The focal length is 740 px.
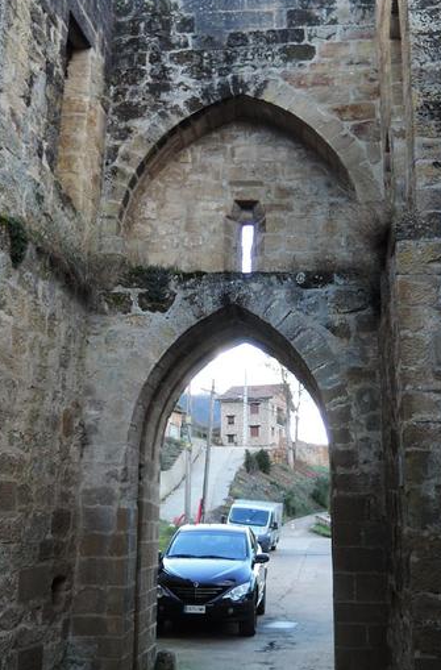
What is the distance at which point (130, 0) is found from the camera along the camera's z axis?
701 centimetres

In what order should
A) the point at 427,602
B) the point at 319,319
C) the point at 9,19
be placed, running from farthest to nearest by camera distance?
the point at 319,319 → the point at 9,19 → the point at 427,602

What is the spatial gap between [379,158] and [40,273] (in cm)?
303

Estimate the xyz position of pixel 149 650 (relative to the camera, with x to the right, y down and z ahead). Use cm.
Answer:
(-60, 269, 637)

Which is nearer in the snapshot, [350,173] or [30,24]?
[30,24]

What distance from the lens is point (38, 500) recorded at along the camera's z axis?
5026 mm

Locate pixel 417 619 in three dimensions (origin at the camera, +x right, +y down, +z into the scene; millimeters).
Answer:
(1030, 1483, 3838)

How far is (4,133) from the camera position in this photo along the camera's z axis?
4.73 meters

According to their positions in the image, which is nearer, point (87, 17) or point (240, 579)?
point (87, 17)

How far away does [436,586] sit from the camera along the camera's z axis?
12.7 feet

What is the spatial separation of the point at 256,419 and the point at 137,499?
4157 centimetres

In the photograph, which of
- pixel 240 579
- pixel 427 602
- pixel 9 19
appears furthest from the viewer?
pixel 240 579

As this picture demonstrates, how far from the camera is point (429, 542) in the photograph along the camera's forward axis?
12.8ft

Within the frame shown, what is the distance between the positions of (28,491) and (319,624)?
6602 millimetres

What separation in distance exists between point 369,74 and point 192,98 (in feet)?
5.15

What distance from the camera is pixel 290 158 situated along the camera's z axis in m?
6.71

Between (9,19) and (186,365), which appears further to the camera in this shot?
(186,365)

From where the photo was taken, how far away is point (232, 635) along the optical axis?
30.6 ft

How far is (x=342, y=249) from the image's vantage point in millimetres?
6343

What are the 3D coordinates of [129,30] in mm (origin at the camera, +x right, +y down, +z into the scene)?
(-839, -2817, 6919)

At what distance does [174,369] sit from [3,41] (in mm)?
2962

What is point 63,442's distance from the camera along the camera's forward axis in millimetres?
5543

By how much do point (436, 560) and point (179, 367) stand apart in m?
3.25
